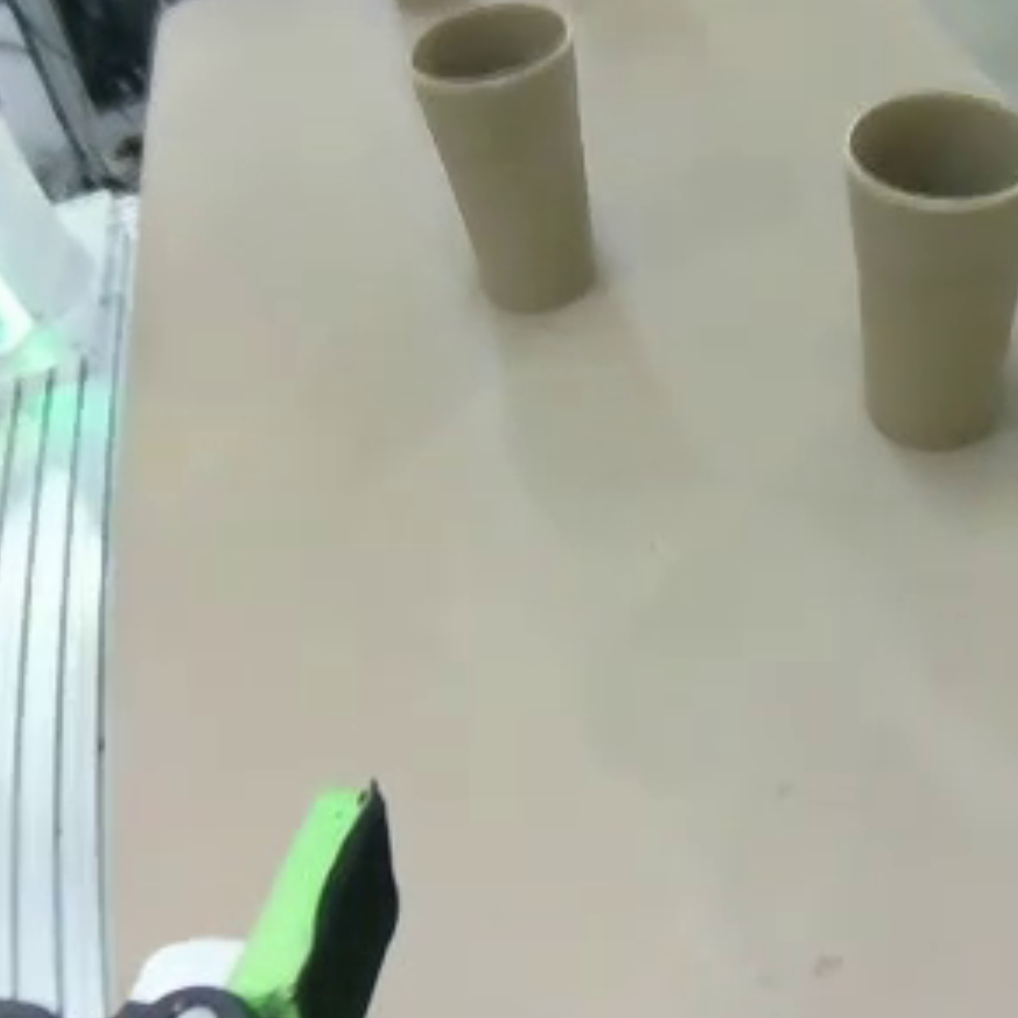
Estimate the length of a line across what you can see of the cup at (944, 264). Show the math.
True span ≈ 17.2 cm
Opposite edges: (944, 92), (944, 449)
Apparent span = 449 − 92 = 357 px
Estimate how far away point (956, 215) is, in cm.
49.1
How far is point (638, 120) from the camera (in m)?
0.847
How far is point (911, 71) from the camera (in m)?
0.848
